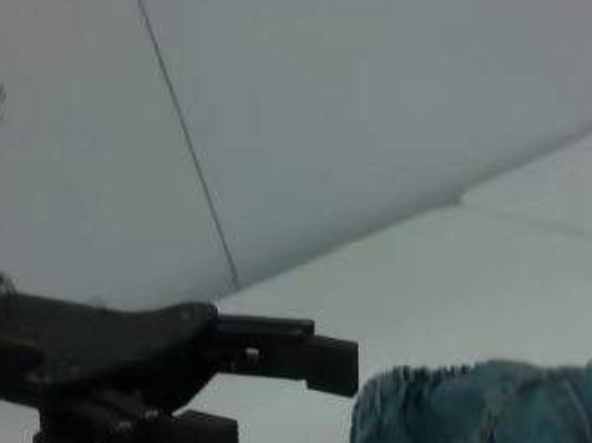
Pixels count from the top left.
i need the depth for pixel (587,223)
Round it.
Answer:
Estimated at 81 cm.
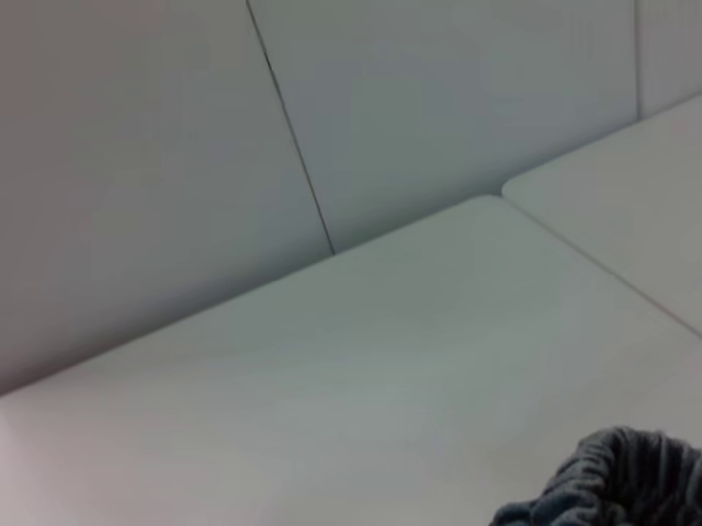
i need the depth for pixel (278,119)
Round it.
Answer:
Estimated at 65 cm.
